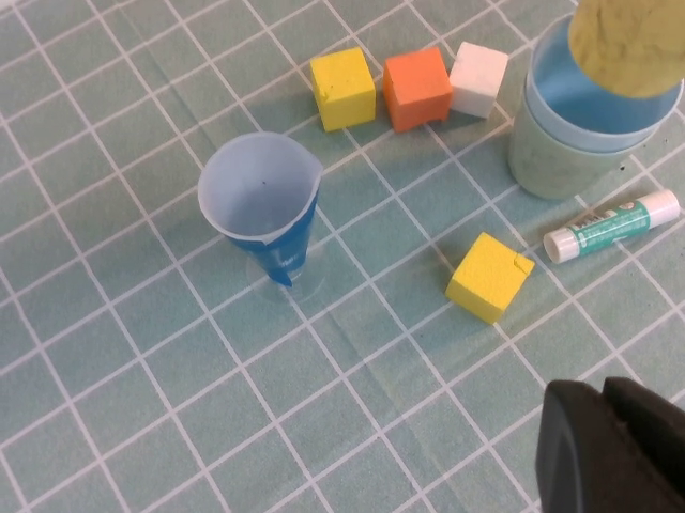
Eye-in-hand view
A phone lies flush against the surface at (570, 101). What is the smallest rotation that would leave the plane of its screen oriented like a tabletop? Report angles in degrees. 83
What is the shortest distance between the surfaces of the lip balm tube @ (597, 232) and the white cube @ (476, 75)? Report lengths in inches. 3.6
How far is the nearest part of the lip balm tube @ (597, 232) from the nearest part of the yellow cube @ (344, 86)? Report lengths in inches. 5.3
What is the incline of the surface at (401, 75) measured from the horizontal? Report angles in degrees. 0
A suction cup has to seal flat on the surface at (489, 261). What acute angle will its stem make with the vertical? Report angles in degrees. 0
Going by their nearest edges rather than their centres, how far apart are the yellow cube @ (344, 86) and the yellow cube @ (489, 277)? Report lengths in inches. 4.5
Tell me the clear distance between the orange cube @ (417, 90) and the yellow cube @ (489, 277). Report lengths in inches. 3.7
